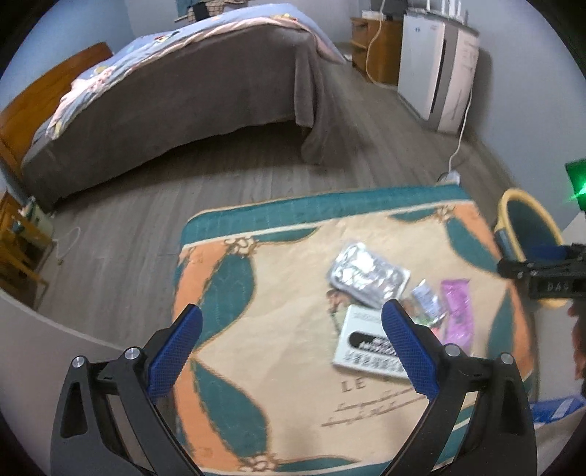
farther from lens, the grey cover @ 190,99 or the pink foil wrapper @ 457,309: grey cover
farther from lens, the patterned cushioned stool @ 256,366 or the silver blister pack @ 368,274: silver blister pack
farther from lens, pixel 349,297 or pixel 383,95: pixel 383,95
farther from lens, the small silver sachet @ 426,298 or pixel 245,411: small silver sachet @ 426,298
farther from lens, pixel 292,293 or pixel 244,182: pixel 244,182
straight-line distance the pink foil wrapper @ 457,309 to the patterned cushioned stool @ 256,366 (mm): 262
the grey cover @ 190,99 to the silver blister pack @ 368,274 dist (mm): 731
pixel 347,298 distance from lens (mm): 267
